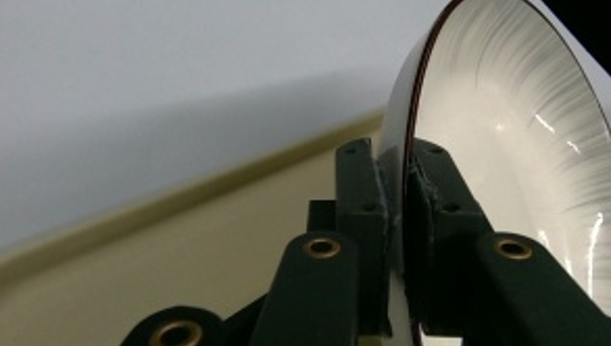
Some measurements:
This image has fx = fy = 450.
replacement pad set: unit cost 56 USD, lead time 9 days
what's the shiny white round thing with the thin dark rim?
a bowl or dish
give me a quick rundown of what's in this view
A black two-finger gripper is pinching the edge of a glossy white dish with a dark rim. The dish is tilted up on its side at the right. Behind it there's a beige surface with a raised edge, and a plain pale grey area above that.
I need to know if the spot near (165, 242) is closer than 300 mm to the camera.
yes
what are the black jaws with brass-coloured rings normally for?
They're gripper fingers, used to grasp and hold objects.
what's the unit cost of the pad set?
56 USD
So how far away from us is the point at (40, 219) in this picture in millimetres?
168
